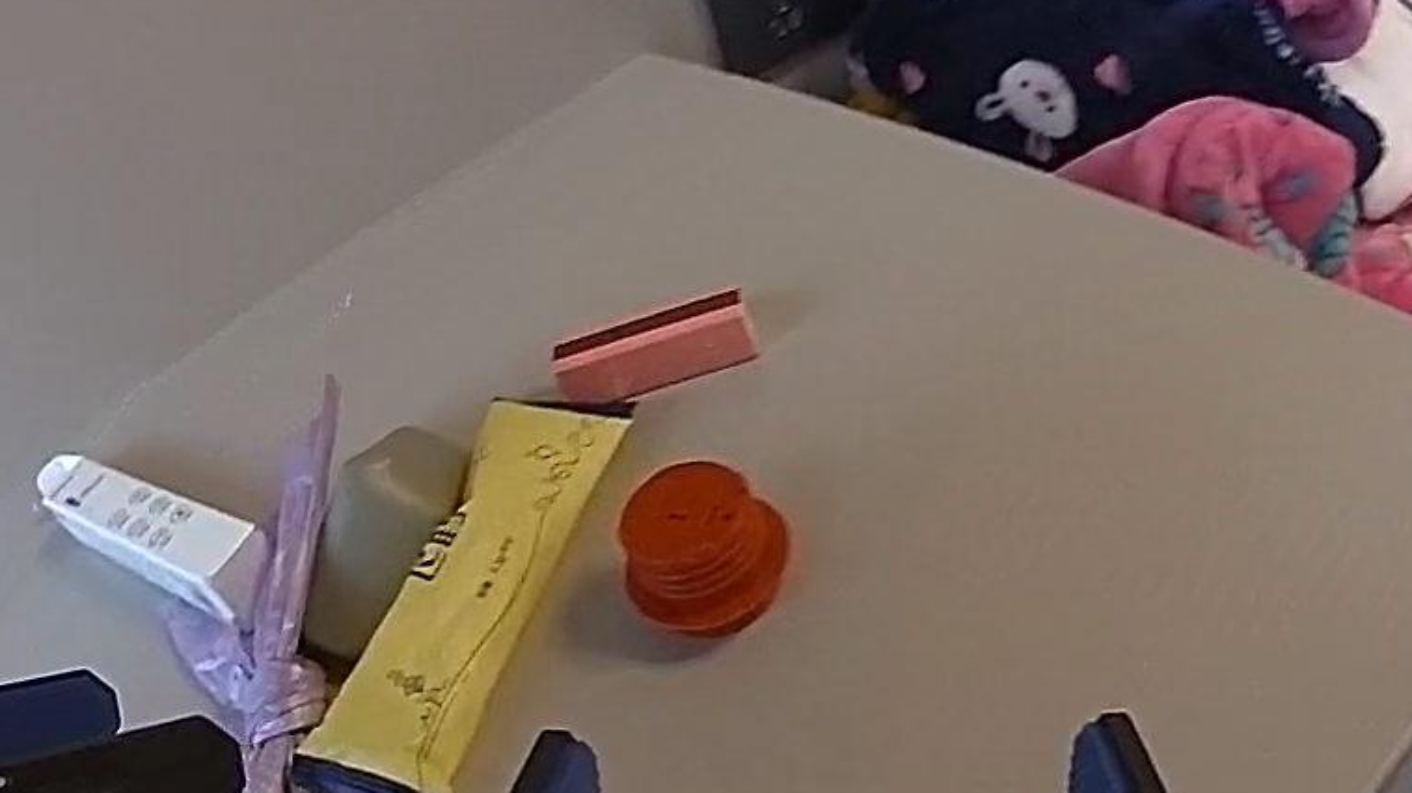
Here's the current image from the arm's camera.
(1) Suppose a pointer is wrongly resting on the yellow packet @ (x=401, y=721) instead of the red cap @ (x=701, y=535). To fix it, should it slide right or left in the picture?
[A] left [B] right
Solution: B
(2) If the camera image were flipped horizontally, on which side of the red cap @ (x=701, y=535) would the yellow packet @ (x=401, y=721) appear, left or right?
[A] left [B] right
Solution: B
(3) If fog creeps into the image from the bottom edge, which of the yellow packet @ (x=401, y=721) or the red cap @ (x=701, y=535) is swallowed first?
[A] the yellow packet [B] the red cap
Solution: A
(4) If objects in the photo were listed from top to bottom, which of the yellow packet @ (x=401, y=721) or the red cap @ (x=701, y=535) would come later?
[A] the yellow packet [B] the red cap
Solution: A
